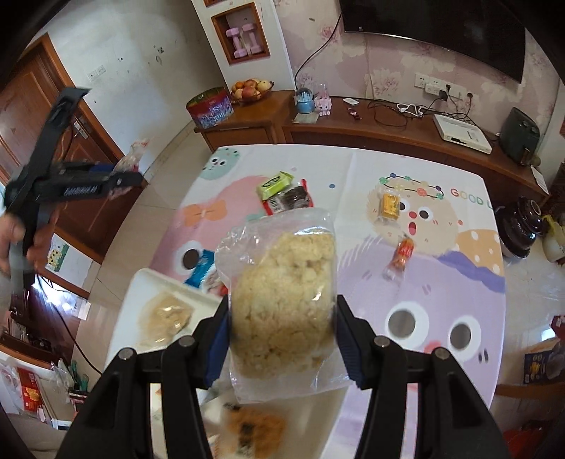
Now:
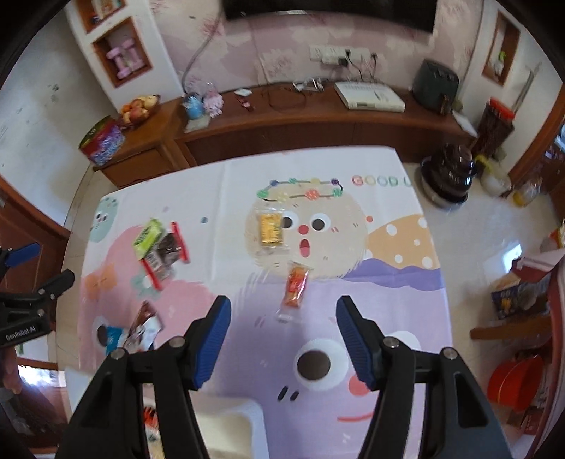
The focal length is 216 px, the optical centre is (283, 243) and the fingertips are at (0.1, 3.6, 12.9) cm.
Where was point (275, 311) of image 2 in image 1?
[383, 268]
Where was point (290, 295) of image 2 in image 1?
[400, 257]
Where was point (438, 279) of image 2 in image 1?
[502, 284]
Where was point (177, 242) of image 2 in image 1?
[306, 194]
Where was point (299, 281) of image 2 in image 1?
[408, 248]
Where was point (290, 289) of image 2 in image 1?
[401, 252]
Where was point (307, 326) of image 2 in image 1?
[405, 288]
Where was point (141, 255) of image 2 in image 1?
[266, 197]
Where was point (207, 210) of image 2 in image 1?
[335, 179]
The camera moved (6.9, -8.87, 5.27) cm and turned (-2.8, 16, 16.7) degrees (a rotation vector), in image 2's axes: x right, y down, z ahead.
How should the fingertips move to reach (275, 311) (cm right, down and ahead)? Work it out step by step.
Match in image 1: (383, 268)
Lens distortion: small
With the camera's turn undone = (383, 268) rotated by (2.8, -16, -16.7) degrees = (318, 237)
Disparity in y = 237 - 311 = -74 px
Pixels from centre = 237 - 243 = -6 px
Depth = (focal length * move down - pixels from centre * move ahead) / disparity = (216 * (-8.87) - (-6) * 5.27) / (-74) = (-1915.92 - (-31.62)) / (-74) = -1884.3 / (-74) = 25.5 cm
Right of the camera: about -1.0 cm
Down from the camera: about 8.4 cm
From the fingertips = (right, down, depth) - fingertips = (-1.0, 8.4, 25.5) - (0.1, 3.6, 12.9) = (-1.1, 4.8, 12.6) cm
Between the fingers? no
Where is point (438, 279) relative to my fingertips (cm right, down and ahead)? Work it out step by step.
Match in image 1: (502, 284)
Lens distortion: too large to triangulate
Depth by eye: about 23.9 cm
Right of the camera: about 21.4 cm
Down from the camera: about 5.0 cm
From the fingertips = (right, down, depth) - fingertips = (21.4, 5.0, 23.9) - (0.1, 3.6, 12.9) = (21.3, 1.4, 11.0) cm
Between the fingers? no
